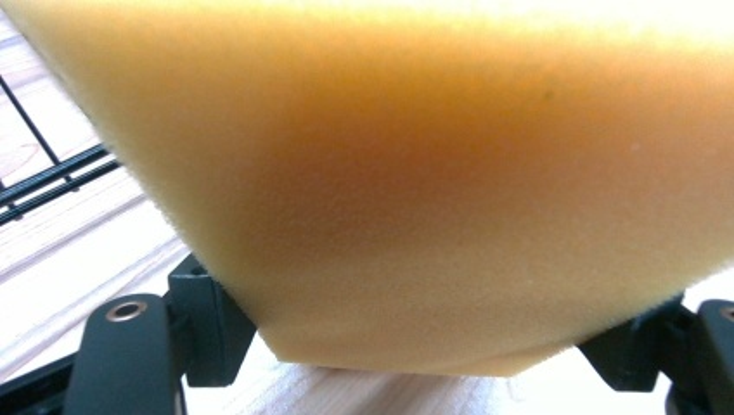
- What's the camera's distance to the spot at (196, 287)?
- 7.0 cm.
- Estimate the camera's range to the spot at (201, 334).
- 7.2 cm.
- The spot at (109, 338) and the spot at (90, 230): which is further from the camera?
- The spot at (90, 230).
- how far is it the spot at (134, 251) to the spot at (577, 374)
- 17.4 cm.
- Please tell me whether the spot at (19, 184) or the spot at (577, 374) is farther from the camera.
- The spot at (577, 374).
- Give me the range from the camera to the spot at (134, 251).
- 15.0 cm.
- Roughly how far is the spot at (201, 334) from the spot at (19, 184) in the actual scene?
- 8.7 cm.
